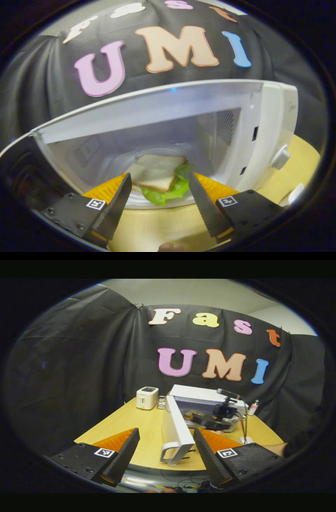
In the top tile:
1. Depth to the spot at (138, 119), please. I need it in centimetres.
10.1 centimetres
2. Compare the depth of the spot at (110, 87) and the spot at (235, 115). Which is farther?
the spot at (110, 87)
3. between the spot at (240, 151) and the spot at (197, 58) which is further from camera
the spot at (197, 58)
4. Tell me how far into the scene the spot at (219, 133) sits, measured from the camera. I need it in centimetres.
18.0 centimetres
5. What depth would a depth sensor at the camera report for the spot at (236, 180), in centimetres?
15.4 centimetres
